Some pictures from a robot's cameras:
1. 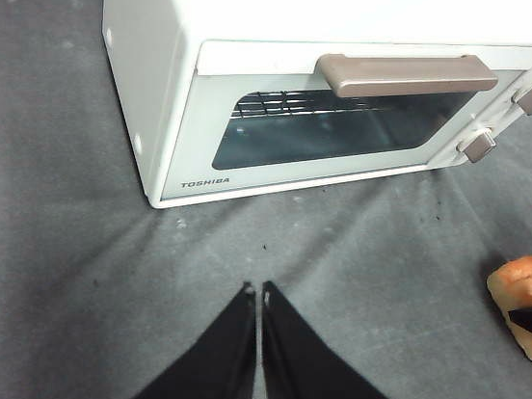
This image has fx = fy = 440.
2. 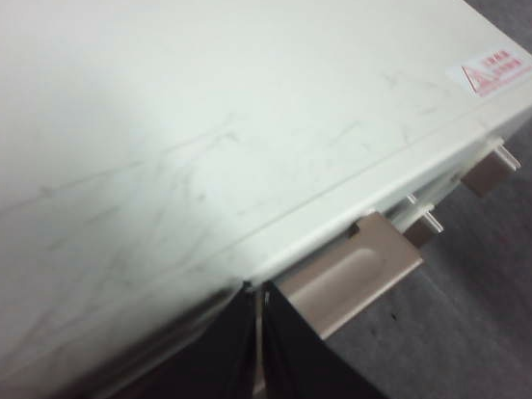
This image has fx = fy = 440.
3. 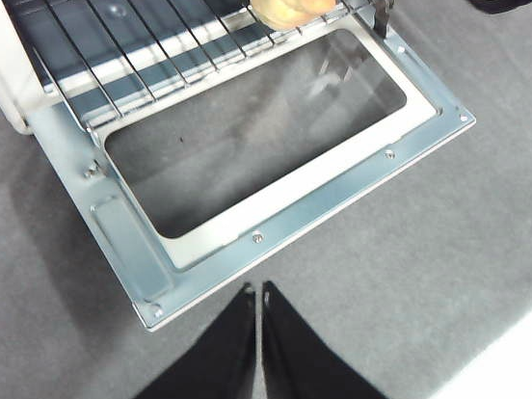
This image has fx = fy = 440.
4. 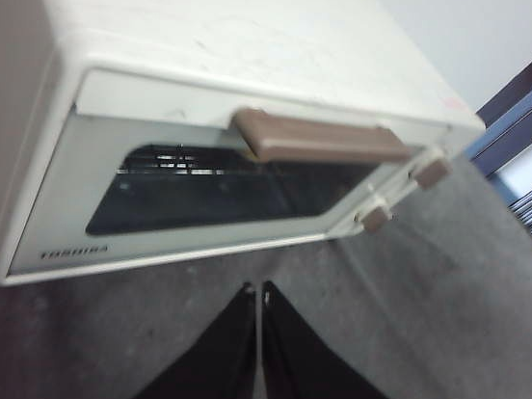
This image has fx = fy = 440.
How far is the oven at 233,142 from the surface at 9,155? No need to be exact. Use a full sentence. The surface at 9,155 lies at a distance from the oven at 233,142 of about 0.11 m.
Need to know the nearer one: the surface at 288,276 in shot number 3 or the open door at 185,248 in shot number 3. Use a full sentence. Of the surface at 288,276 in shot number 3 and the open door at 185,248 in shot number 3, the lower depth value goes to the open door at 185,248 in shot number 3.
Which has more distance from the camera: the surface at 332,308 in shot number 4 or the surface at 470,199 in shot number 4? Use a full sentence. Measured from the camera, the farther of the surface at 470,199 in shot number 4 and the surface at 332,308 in shot number 4 is the surface at 470,199 in shot number 4.
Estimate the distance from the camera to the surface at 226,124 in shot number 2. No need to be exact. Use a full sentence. Measured from the camera, the surface at 226,124 in shot number 2 is 0.16 m away.
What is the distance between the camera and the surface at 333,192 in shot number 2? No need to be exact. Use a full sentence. The estimated depth of the surface at 333,192 in shot number 2 from the camera is 0.16 m.
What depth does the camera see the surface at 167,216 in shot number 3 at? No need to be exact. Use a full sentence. From the lens, the surface at 167,216 in shot number 3 is about 0.32 m away.
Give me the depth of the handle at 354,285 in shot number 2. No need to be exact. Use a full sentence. The z-distance from the camera to the handle at 354,285 in shot number 2 is 0.15 m.
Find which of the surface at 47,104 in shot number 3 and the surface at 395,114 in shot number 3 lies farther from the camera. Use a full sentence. Measured from the camera, the farther of the surface at 47,104 in shot number 3 and the surface at 395,114 in shot number 3 is the surface at 395,114 in shot number 3.
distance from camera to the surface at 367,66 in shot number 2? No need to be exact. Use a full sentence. Seen from the camera, the surface at 367,66 in shot number 2 lies at a depth of 0.20 m.
